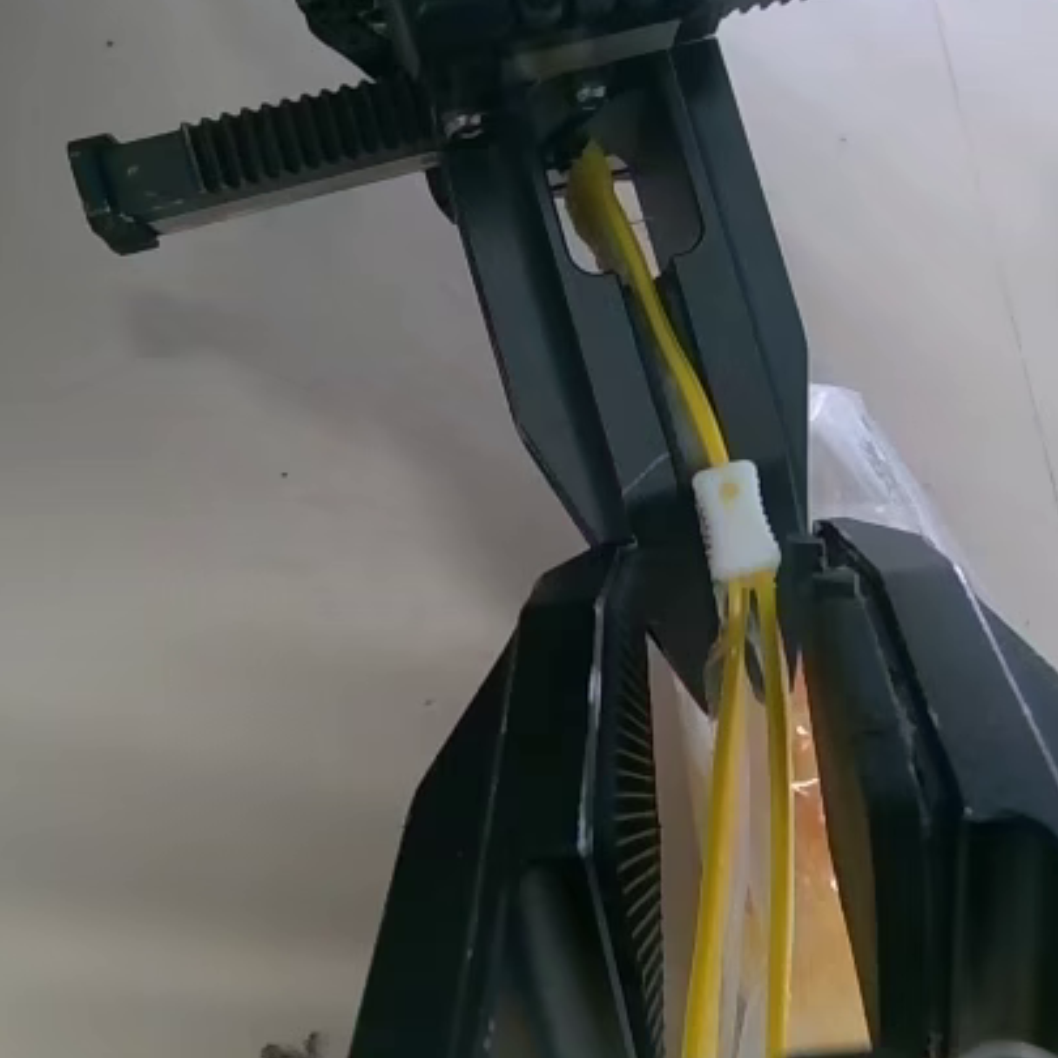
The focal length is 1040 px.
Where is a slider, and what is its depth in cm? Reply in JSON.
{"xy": [730, 515], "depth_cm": 9.8}
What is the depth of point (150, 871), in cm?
11.2
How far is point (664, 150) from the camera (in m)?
0.120
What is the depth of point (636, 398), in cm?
11.0
